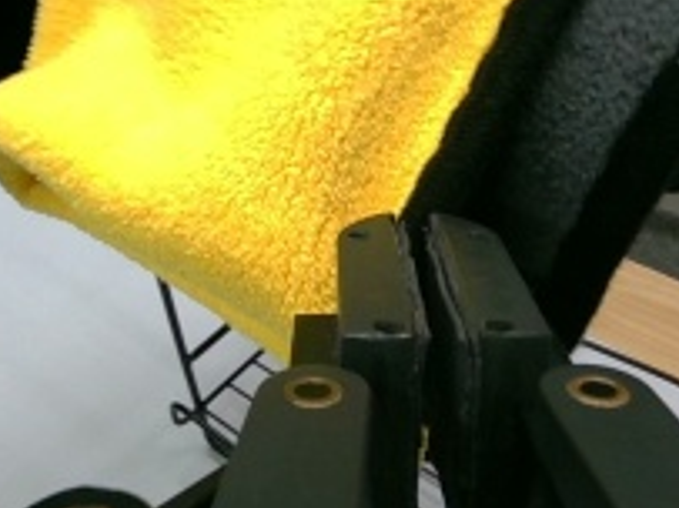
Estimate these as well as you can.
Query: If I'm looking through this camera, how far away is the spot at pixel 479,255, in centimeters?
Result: 9.1 cm
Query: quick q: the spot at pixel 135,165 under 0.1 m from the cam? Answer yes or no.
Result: no
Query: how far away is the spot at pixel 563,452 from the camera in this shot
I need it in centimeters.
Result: 6.3 cm
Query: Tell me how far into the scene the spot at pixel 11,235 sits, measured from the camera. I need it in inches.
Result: 20.0 in
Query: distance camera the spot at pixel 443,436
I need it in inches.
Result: 3.3 in
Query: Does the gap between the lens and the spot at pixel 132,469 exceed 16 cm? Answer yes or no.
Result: yes
